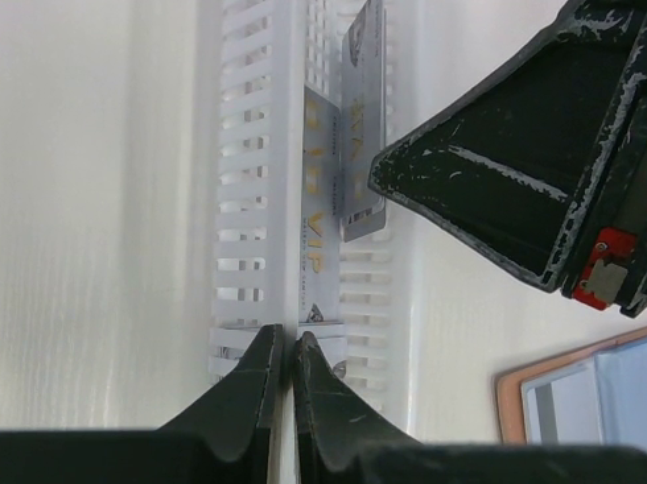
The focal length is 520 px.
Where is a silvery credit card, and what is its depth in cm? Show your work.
Location: (362, 65)
Opposite edges: (363, 5), (363, 235)
Apparent size = 235 - 5 = 230 px
Physical size ~ 9.8 cm
Depth = focal length * physical size / apparent size = 520 * 9.8 / 230 = 22.2 cm
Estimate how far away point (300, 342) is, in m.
0.130
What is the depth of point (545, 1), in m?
0.299
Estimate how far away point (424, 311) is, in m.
0.262
